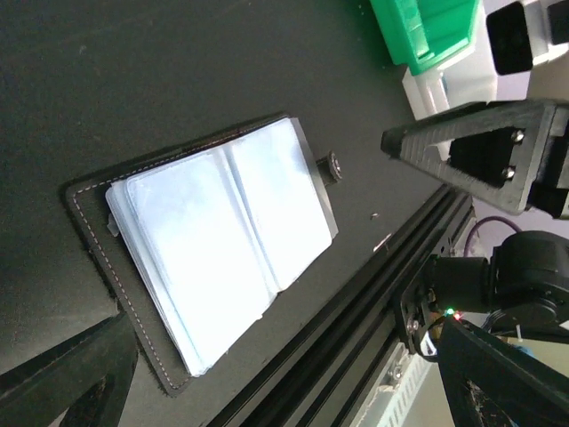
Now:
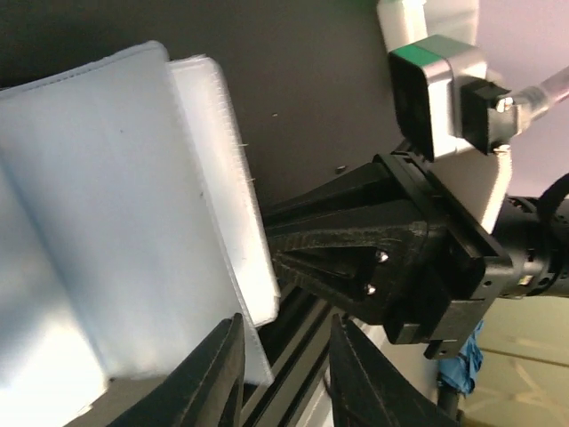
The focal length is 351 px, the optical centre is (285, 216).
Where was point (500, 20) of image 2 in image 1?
[521, 81]
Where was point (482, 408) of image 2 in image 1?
out of view
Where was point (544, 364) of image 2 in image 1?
out of view
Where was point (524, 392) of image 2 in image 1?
out of view
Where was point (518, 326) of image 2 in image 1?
out of view
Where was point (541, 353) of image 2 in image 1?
out of view
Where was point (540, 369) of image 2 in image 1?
out of view
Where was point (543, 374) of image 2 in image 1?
out of view
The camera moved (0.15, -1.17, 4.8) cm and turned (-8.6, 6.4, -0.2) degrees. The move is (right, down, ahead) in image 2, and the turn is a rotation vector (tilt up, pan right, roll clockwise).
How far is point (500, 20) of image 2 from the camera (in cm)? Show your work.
In image 1: (521, 81)
Lens distortion: small
Corrected for the turn = (521, 81) rotated by (8.6, -6.4, 0.2) degrees = (482, 29)
Shift in x = 482 − 500 = -18 px
Pixels from centre = 482 − 285 = 197 px
Depth = (focal length × move right − pixels from centre × move ahead) / shift = (351 × 0.15 − 197 × 4.8) / (-18) = (52.65 − 945.6) / (-18) = -892.95 / (-18) = 49.6 cm
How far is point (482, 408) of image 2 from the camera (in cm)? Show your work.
In image 1: out of view, so can't triangulate
Depth by eye ≈ 322.9 cm
